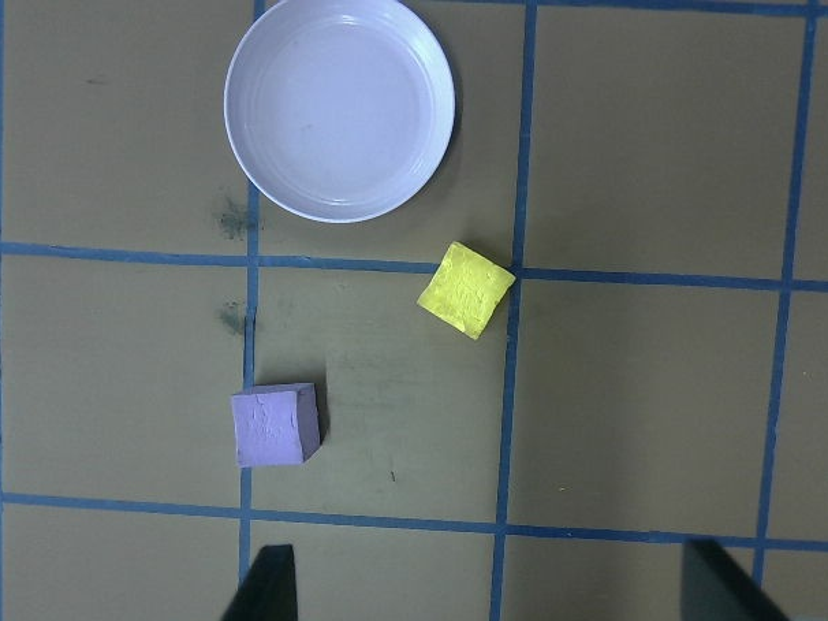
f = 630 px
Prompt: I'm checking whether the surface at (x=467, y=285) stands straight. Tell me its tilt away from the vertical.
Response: 89°

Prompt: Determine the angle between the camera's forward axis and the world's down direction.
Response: 5°

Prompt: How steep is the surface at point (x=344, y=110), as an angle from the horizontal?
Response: 1°

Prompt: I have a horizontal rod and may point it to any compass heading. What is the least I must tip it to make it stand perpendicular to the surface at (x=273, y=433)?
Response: 88°

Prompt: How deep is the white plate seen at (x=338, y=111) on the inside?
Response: 21 millimetres

